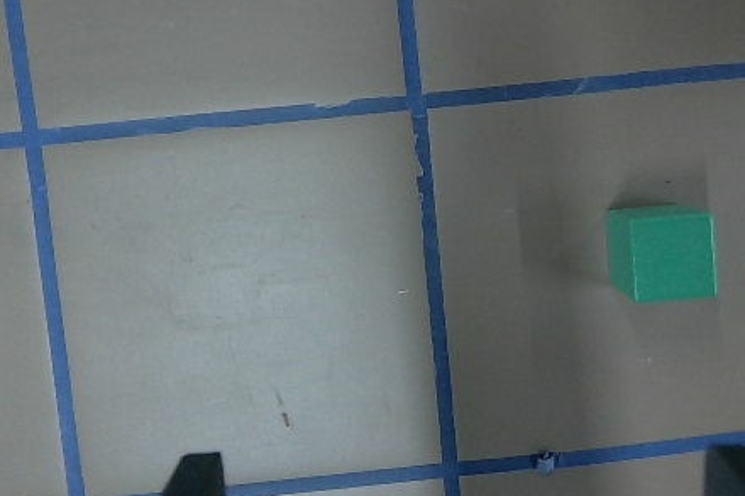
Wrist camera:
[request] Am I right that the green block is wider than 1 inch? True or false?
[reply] true
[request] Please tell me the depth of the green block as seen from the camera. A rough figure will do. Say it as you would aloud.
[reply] eighteen inches
